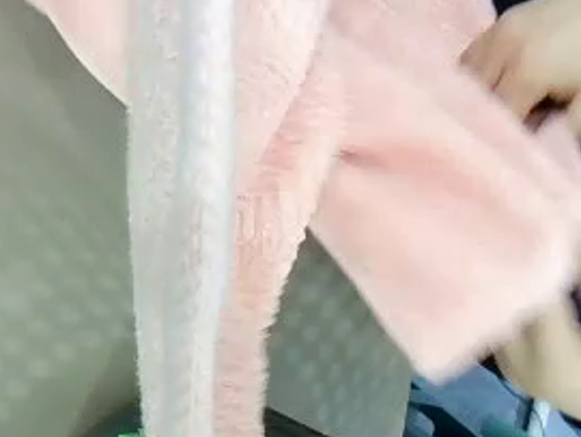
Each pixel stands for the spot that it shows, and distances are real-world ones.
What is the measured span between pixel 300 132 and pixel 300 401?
0.829 ft

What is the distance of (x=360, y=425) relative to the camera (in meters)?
0.614

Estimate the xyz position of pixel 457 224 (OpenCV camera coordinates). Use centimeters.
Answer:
(8.5, 0.2, 38.9)

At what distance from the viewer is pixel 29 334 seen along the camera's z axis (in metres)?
0.473

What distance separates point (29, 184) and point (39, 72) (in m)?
0.070

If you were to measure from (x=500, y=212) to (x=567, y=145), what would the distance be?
0.104 metres

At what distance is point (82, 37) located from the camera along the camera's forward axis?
413 mm

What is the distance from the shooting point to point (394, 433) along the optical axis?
634 millimetres

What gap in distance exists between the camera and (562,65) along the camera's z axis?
1.483 ft

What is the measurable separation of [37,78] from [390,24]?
0.808ft

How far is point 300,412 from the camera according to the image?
0.582 meters

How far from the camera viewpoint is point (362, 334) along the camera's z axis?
0.600 meters

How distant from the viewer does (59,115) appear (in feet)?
1.522

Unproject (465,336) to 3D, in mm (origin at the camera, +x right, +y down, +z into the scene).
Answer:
(86, 55, 368)

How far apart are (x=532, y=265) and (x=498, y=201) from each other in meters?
0.037

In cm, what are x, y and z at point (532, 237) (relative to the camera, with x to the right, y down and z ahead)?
(11.9, 0.8, 37.1)

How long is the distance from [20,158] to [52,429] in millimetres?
183

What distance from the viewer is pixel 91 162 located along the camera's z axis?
1.570 feet
